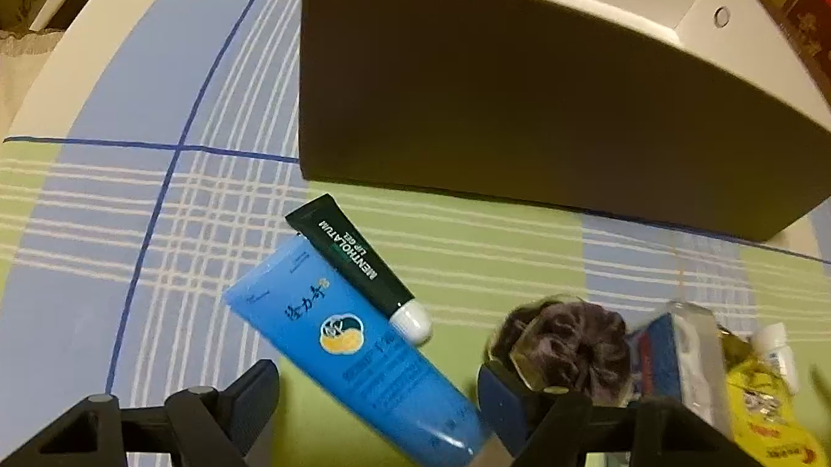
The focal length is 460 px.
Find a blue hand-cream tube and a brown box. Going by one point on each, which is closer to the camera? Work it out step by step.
Blue hand-cream tube: at (294, 297), depth: about 18.7 cm
Brown box: at (637, 83), depth: about 14.7 cm
Compare the depths: 14.7 < 18.7
Closer to the camera: brown box
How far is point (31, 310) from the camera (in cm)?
16.9
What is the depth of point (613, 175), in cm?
20.4
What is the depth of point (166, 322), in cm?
18.1
